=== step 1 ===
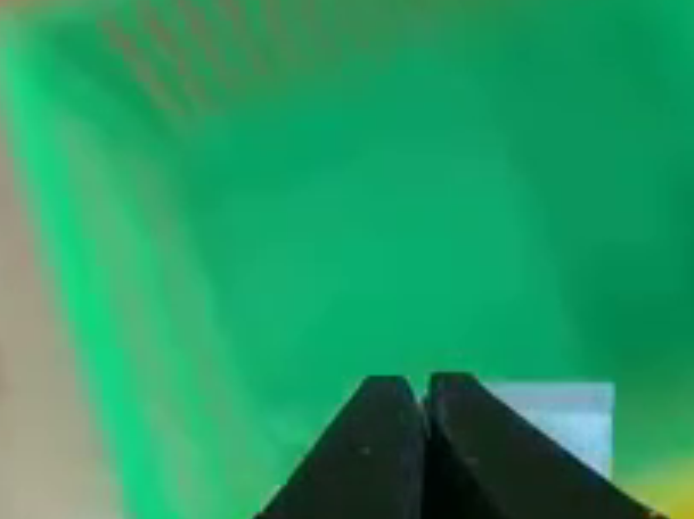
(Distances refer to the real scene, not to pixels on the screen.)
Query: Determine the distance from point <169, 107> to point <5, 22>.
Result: 48 mm
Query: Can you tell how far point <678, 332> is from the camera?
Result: 228 mm
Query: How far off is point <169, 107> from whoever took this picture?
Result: 235 mm
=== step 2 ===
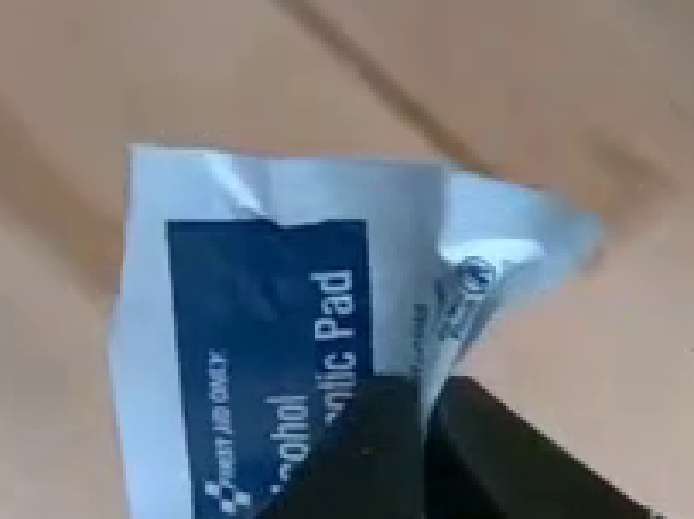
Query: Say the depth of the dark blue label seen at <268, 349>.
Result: 143 mm
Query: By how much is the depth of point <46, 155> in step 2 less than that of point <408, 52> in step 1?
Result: 102 mm
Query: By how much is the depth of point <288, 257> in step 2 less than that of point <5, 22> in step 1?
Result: 55 mm
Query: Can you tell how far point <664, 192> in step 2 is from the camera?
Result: 137 mm
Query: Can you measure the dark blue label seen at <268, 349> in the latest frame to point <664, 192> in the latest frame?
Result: 53 mm
